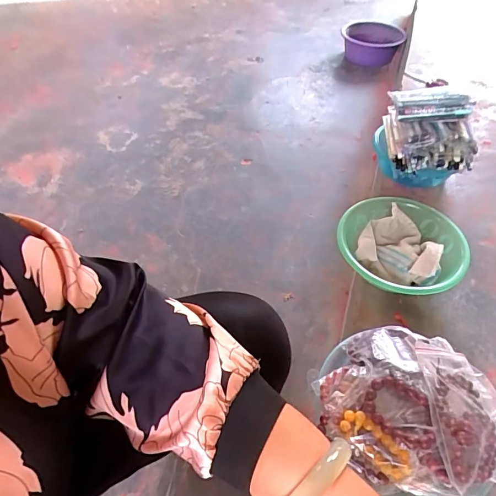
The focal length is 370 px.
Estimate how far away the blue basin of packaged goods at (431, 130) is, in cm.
83.0
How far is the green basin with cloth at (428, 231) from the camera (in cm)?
72.4
